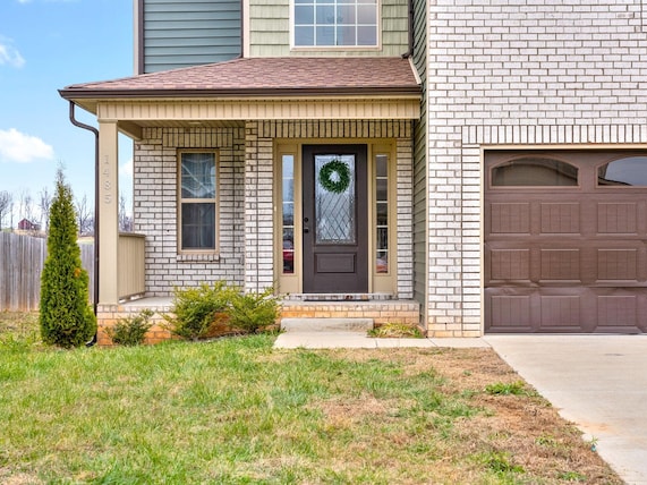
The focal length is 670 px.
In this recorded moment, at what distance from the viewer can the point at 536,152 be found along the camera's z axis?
847 cm

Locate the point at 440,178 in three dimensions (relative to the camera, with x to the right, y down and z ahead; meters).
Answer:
(1.46, -0.80, 8.41)

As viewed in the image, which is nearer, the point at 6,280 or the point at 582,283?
the point at 582,283

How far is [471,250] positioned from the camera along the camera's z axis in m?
8.42

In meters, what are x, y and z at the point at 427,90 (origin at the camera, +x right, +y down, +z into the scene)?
(1.31, -1.91, 8.42)

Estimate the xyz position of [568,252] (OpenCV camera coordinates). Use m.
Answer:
(3.10, 0.12, 8.49)

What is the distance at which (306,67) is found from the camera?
972cm

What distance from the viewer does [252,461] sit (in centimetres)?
381

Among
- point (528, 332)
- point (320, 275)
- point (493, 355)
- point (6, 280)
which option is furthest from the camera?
point (6, 280)

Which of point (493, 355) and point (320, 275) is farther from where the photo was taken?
point (320, 275)

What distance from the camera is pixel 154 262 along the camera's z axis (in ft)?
34.4

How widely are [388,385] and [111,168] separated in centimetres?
510

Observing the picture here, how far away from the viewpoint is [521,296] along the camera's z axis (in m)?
8.50

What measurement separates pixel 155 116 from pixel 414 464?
6489 millimetres

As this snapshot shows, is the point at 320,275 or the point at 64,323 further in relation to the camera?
the point at 320,275

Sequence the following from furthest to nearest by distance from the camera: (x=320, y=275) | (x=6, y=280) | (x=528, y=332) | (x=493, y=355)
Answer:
(x=6, y=280) > (x=320, y=275) > (x=528, y=332) > (x=493, y=355)

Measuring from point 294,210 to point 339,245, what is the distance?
33.5 inches

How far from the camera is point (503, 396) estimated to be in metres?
5.35

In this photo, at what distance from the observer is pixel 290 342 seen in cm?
797

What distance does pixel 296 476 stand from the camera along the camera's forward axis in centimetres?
357

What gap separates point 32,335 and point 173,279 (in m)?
2.28

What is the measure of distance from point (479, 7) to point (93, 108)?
5.28 m

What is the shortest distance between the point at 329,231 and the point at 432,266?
6.94 ft
